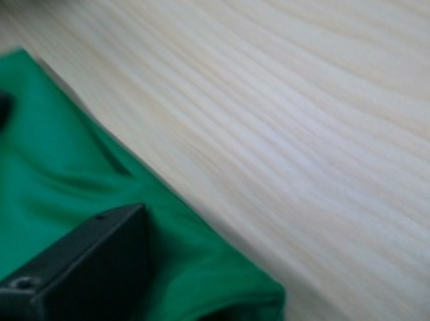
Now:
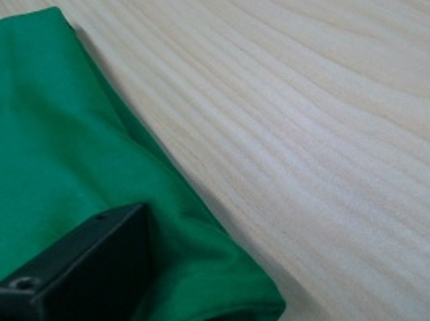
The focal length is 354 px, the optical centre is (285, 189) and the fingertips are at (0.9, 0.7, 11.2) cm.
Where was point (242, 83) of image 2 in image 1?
[250, 89]
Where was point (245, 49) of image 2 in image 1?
[250, 55]
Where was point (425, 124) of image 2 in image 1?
[425, 124]
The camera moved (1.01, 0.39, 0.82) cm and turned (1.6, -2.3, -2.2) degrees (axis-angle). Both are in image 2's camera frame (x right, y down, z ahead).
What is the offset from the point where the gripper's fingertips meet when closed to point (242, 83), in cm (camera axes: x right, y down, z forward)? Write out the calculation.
Match in image 1: (250, 89)
Lens distortion: small
With the camera's turn undone = (250, 89) rotated by (-1.6, 2.3, 2.2) degrees = (268, 99)
Disparity in x = 268 − 242 = 26 px
Pixels from centre = 268 − 285 = -17 px
Depth = (focal length × move right − pixels from centre × move ahead) / disparity = (354 × 1.01 − (-17) × 0.82) / 26 = (357.54 − (-13.94)) / 26 = 371.48 / 26 = 14.3 cm
Right of the camera = (x − centre x) × depth / focal length = (242 − 285) × 14.3 / 354 = -1.7 cm
Down from the camera = (y − centre y) × depth / focal length = (83 − 189) × 14.3 / 354 = -4.3 cm
Offset = (right, down, depth) − fingertips = (-1.7, -4.3, 14.3) − (0.9, 0.7, 11.2) = (-2.6, -5.0, 3.1) cm
Between the fingers? no
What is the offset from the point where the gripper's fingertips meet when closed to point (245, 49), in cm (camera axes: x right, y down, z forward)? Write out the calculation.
Match in image 1: (250, 55)
Lens distortion: small
With the camera's turn undone = (250, 55) rotated by (-1.6, 2.3, 2.2) degrees = (269, 66)
Disparity in x = 269 − 245 = 24 px
Pixels from centre = 269 − 285 = -16 px
Depth = (focal length × move right − pixels from centre × move ahead) / disparity = (354 × 1.01 − (-16) × 0.82) / 24 = (357.54 − (-13.12)) / 24 = 370.66 / 24 = 15.4 cm
Right of the camera = (x − centre x) × depth / focal length = (245 − 285) × 15.4 / 354 = -1.7 cm
Down from the camera = (y − centre y) × depth / focal length = (49 − 189) × 15.4 / 354 = -6.1 cm
Offset = (right, down, depth) − fingertips = (-1.7, -6.1, 15.4) − (0.9, 0.7, 11.2) = (-2.6, -6.8, 4.2) cm
Between the fingers? no
